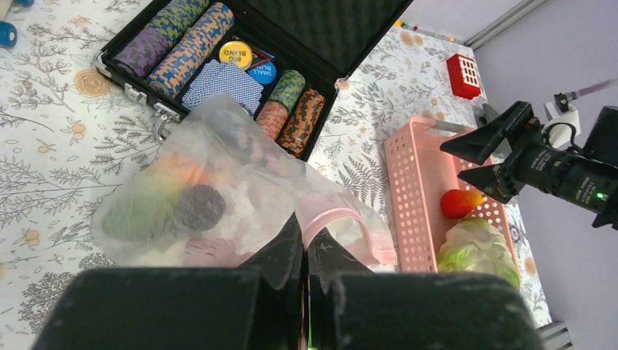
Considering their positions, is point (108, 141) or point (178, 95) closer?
point (108, 141)

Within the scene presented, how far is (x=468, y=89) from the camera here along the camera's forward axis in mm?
746

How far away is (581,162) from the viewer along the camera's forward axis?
37.1 centimetres

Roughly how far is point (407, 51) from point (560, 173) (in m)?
0.450

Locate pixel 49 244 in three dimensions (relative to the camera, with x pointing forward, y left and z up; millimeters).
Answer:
(335, 282, -72)

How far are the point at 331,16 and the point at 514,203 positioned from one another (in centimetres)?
61.7

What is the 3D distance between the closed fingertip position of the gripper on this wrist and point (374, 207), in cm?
41.9

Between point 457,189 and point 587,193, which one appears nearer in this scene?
point 587,193

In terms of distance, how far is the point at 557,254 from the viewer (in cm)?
71.2

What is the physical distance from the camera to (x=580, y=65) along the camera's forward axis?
2.211ft

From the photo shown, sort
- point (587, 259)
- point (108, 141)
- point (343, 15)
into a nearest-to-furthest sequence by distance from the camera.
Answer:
point (108, 141)
point (343, 15)
point (587, 259)

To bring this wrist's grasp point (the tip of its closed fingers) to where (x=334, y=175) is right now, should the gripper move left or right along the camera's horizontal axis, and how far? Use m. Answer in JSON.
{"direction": "right", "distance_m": 0.042}

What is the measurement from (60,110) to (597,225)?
0.648 meters

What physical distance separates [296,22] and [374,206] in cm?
33.2

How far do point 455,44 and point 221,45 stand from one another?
2.094ft

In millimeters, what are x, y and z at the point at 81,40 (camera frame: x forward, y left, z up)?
(406, 301, 181)

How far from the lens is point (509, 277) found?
0.523m

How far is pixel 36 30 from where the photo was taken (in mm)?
386

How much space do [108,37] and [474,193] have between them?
2.095ft

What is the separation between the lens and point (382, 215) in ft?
1.811

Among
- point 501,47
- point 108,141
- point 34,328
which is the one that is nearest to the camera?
point 34,328

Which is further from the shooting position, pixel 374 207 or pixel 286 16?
pixel 374 207

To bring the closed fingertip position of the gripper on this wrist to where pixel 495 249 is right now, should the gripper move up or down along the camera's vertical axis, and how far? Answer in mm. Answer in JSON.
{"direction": "down", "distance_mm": 103}

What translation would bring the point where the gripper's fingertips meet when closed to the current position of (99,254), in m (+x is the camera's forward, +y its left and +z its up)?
(0.203, 0.238, -0.067)

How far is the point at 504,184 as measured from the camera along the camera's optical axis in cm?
43.8

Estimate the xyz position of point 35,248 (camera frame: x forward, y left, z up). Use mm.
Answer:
(329, 292, -74)

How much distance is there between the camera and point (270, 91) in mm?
492
